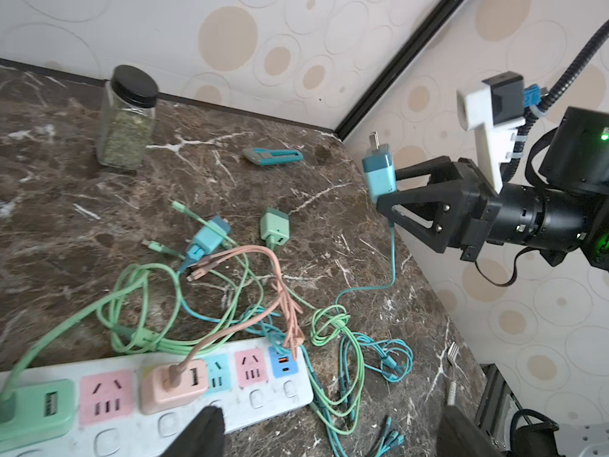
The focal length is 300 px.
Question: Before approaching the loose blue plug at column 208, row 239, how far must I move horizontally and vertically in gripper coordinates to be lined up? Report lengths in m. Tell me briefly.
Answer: It's 0.138 metres to the left and 0.061 metres down.

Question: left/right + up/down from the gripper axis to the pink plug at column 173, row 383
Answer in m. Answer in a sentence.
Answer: The gripper should go 0.107 metres to the left and 0.085 metres down.

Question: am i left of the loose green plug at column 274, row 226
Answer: nope

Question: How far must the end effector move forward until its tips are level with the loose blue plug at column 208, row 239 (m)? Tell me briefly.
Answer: That'd be 0.262 metres.

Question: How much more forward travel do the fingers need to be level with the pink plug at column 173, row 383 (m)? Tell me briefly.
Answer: 0.089 metres more.

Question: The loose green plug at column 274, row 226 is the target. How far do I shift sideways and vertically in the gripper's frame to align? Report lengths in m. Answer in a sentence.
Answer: It's 0.078 metres to the left and 0.089 metres down in the gripper's frame.

